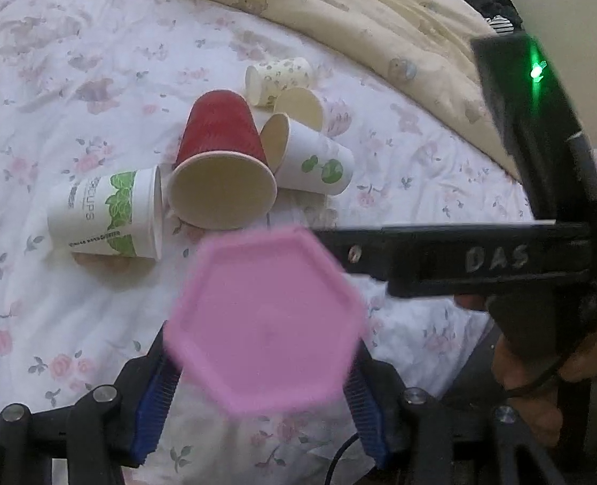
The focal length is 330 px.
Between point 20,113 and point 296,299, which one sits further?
point 20,113

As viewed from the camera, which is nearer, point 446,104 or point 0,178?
point 0,178

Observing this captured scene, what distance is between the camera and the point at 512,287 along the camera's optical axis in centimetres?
9.5

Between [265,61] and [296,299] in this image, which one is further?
[265,61]

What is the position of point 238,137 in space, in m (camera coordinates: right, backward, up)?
(-0.045, -0.242, 0.082)

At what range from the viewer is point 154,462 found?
166 millimetres

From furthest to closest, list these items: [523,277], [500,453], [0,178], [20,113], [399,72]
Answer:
[399,72]
[20,113]
[0,178]
[523,277]
[500,453]

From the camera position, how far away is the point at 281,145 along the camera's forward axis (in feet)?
0.887

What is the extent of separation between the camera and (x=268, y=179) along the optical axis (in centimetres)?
24.5

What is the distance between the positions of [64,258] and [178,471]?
180 millimetres

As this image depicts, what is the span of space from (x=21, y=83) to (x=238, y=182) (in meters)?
0.343

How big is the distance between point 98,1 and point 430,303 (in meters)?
0.690

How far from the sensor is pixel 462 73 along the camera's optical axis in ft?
1.729

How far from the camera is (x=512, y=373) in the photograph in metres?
0.135

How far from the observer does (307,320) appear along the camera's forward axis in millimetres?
79

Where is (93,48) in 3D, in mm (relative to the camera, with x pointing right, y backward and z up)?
(-274, -331, 275)

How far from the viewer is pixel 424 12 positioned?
592mm

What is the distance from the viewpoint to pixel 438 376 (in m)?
0.279

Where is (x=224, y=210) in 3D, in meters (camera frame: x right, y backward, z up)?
(-0.060, -0.265, 0.026)

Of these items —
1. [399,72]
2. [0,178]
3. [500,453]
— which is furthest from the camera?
[399,72]

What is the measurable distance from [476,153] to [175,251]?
489 mm

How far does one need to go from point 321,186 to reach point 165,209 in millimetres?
144

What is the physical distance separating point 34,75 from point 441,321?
56.2 centimetres
